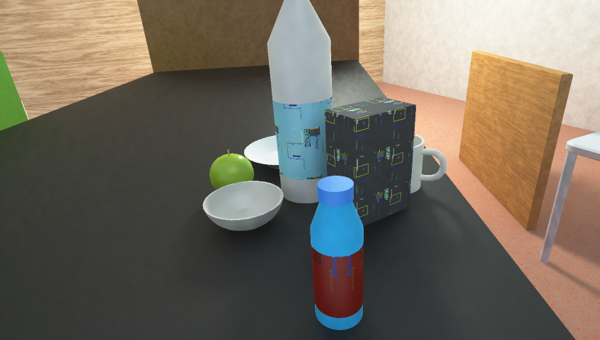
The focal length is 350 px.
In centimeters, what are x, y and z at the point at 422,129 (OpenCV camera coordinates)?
(94.0, -30.8, 273.5)

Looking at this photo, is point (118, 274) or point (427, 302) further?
point (118, 274)

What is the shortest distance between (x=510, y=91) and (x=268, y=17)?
1264mm

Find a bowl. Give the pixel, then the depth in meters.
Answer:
(243,205), 0.540 meters

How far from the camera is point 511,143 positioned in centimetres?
155.8

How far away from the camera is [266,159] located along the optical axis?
71.1 cm

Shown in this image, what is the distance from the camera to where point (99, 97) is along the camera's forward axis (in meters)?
1.47

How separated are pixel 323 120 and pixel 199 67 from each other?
1773mm

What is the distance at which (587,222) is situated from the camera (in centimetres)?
150.5

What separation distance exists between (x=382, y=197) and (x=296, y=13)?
0.872 ft

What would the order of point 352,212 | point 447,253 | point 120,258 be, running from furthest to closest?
1. point 120,258
2. point 447,253
3. point 352,212

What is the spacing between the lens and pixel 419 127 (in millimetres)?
2801

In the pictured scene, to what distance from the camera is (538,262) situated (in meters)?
1.30

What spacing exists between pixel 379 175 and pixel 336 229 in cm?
19.4

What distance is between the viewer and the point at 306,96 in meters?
0.48

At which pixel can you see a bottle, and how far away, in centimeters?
[337,255], 29.3 centimeters

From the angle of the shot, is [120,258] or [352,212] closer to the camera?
[352,212]

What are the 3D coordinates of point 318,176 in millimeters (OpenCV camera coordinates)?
(27, 10, 532)

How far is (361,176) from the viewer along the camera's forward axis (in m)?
0.45

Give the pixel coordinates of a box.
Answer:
(373, 154)
